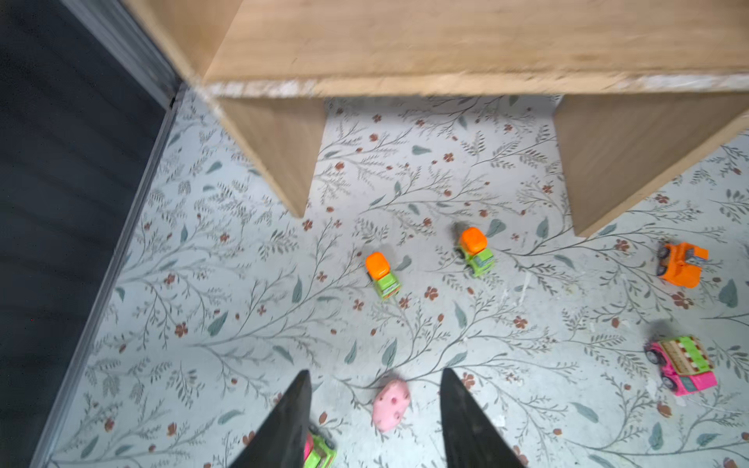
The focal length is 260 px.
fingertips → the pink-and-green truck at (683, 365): 0.339 meters
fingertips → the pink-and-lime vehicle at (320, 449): 0.233 meters
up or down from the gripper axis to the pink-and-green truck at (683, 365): down
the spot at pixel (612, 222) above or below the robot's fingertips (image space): above
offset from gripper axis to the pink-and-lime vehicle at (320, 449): left 0.053 meters and down 0.211 meters
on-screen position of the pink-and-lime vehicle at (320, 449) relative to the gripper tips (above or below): below
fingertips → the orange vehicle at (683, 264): 0.394 meters
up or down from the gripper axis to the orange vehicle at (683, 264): down
